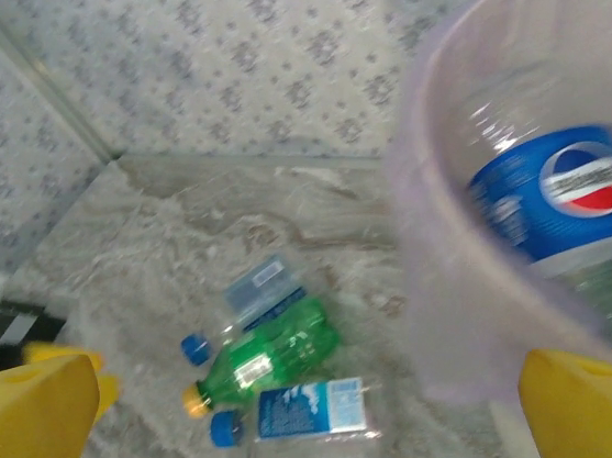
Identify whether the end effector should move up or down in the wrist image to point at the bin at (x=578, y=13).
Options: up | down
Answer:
up
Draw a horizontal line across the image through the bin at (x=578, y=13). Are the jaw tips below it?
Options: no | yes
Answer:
yes
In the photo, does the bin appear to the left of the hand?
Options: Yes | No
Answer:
No
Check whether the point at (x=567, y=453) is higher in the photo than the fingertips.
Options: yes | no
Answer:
no
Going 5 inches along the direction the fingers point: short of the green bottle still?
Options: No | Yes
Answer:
Yes
